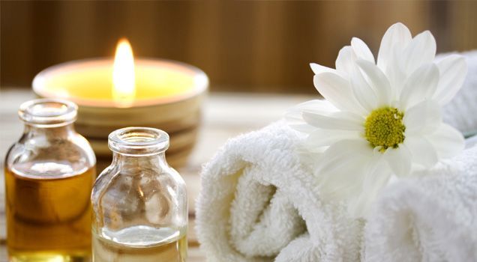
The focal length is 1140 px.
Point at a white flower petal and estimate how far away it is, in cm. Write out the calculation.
Pixel: (370, 188)
Edge pixels: (355, 216), (384, 161)
Span in pixels = sqrt((384 - 355)^2 + (216 - 161)^2) = 62 px
Physical span: about 2.5 cm
Depth = focal length * physical span / span in pixels = 1140 * 2.5 / 62 = 46.0 cm
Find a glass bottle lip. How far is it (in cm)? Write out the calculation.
Pixel: (138, 141)
Edge pixels: (108, 141), (168, 141)
Span in pixels = 168 - 108 = 60 px
Physical span: about 2.5 cm
Depth = focal length * physical span / span in pixels = 1140 * 2.5 / 60 = 47.5 cm
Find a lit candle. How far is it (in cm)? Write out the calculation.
Pixel: (129, 96)
Edge pixels: (33, 82), (199, 106)
Span in pixels = sqrt((199 - 33)^2 + (106 - 82)^2) = 168 px
Physical span: about 9.3 cm
Depth = focal length * physical span / span in pixels = 1140 * 9.3 / 168 = 63.1 cm
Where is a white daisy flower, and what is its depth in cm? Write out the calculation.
Pixel: (379, 114)
Edge pixels: (321, 189), (435, 41)
Span in pixels = sqrt((435 - 321)^2 + (189 - 41)^2) = 187 px
Physical span: about 7.5 cm
Depth = focal length * physical span / span in pixels = 1140 * 7.5 / 187 = 45.7 cm
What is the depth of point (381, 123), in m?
0.458
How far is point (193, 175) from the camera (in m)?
0.637
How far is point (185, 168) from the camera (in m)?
0.645
